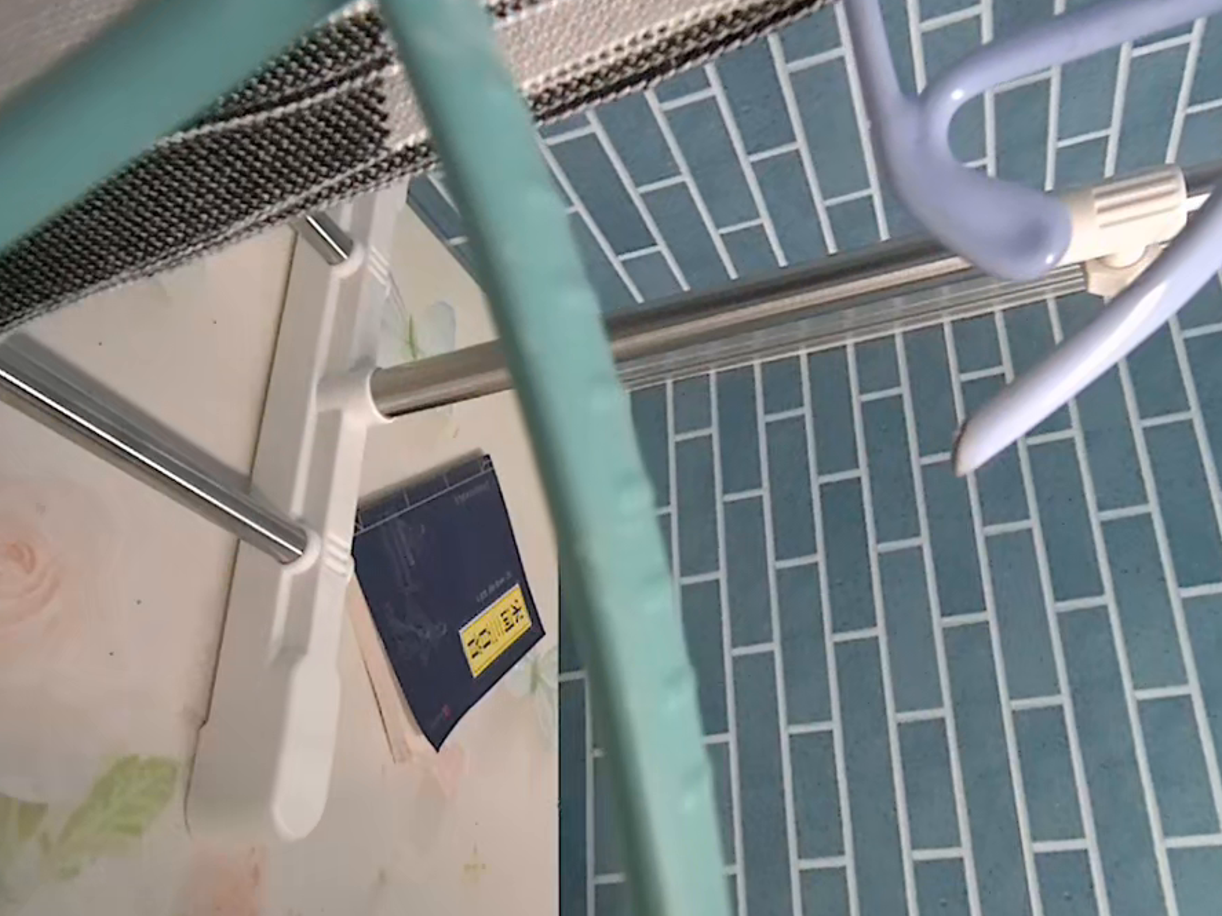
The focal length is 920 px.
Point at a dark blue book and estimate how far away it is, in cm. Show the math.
Position in the image: (437, 561)
Edge pixels: (411, 482), (486, 691)
Size in the image = √((486 − 411)² + (691 − 482)²) = 222 px
Real size ≈ 13.4 cm
Distance from the camera = focal length × real size / size in the image = 920 × 13.4 / 222 = 55.5 cm
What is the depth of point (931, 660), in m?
0.678
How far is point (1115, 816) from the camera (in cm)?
60.7
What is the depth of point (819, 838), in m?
0.669
